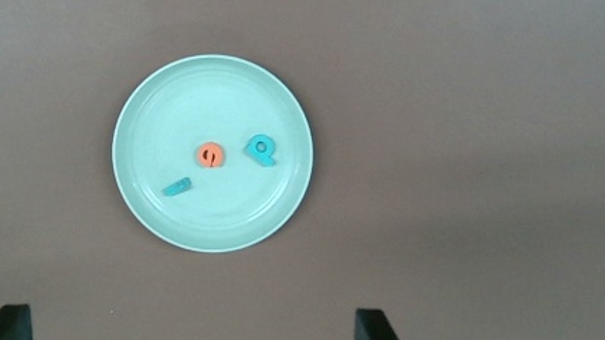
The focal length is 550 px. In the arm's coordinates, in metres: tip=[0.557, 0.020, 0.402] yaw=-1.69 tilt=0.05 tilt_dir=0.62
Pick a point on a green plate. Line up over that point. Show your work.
Green plate: pixel (204, 98)
Where the gripper would land: (233, 148)
Gap right in the picture: about -0.029 m
Gap up in the picture: about 0.052 m
Picture right, in the arm's axes = (cos(yaw), sin(yaw)) = (cos(-1.69), sin(-1.69)) = (-0.119, -0.993)
Picture up, in the arm's axes = (-sin(yaw), cos(yaw)) = (0.993, -0.119)
Move = gap right * picture right + gap up * picture up = -0.029 * (-0.119, -0.993) + 0.052 * (0.993, -0.119) = (0.055, 0.023) m
Goal = tip + move = (0.557, 0.020) + (0.055, 0.023) = (0.612, 0.043) m
Length of the move = sqrt(0.055^2 + 0.023^2) = 0.060 m
Lined up already (within 0.02 m)? 0.060 >= 0.02, so no
